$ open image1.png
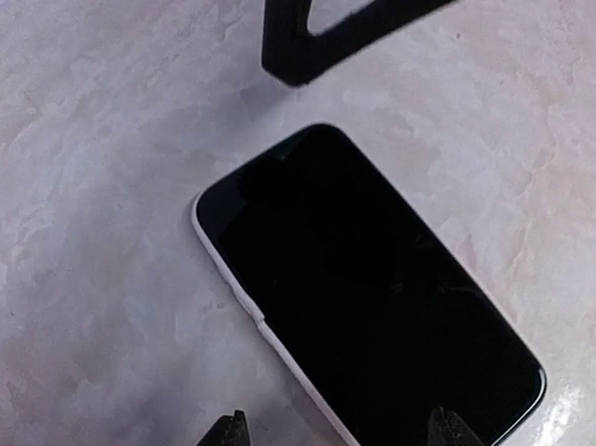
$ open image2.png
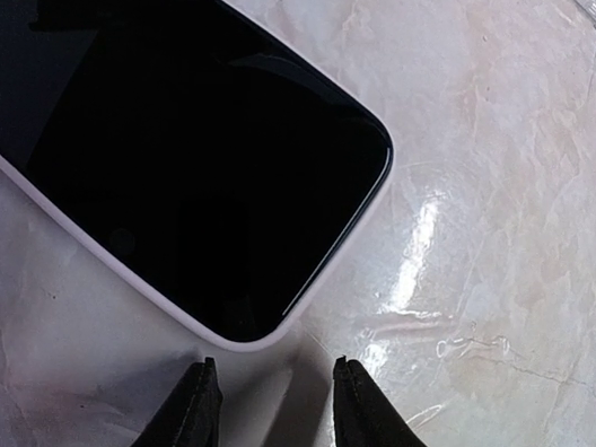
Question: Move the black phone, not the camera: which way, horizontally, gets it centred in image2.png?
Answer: right

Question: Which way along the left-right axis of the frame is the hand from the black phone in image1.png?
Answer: left

